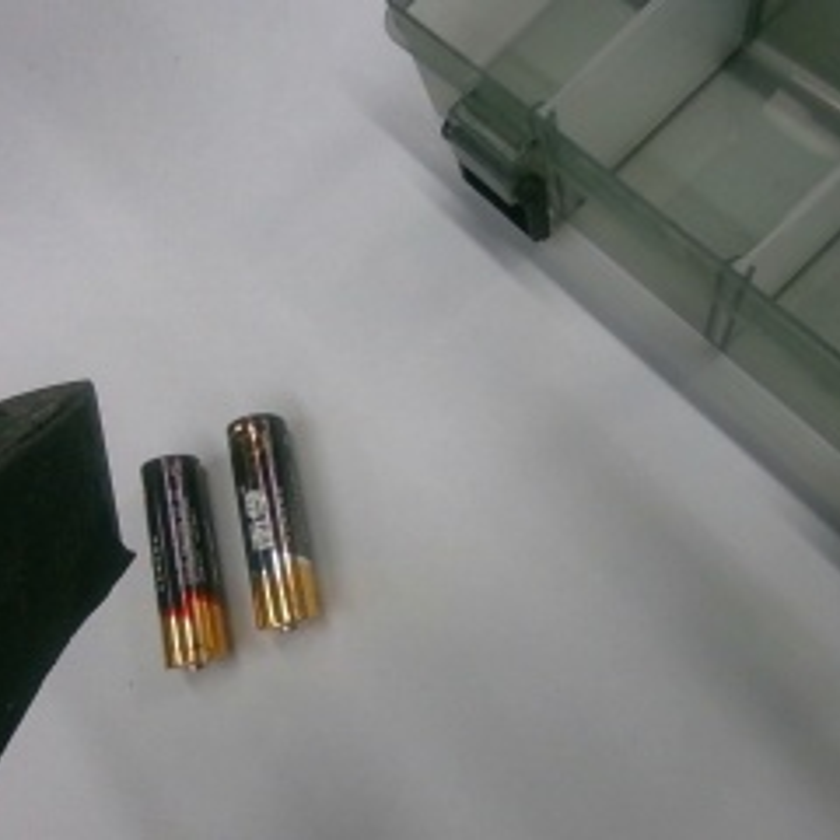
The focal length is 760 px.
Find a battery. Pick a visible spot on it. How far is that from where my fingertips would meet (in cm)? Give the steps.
Where the fingertips would meet: pixel (492, 463), depth: about 11.2 cm
Battery: pixel (267, 477), depth: about 17.4 cm
Forward = object depth - fingertip depth = 17.4 - 11.2 = 6.2 cm
Right of the fingertips: about -4.6 cm
Down from the fingertips: about 0.7 cm
Total distance = sqrt(forward^2 + right^2 + down^2) = sqrt(6.2^2 + (-4.6)^2 + 0.7^2) = 7.8 cm
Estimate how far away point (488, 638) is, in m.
0.165
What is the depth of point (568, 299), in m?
0.179
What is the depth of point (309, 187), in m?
0.205
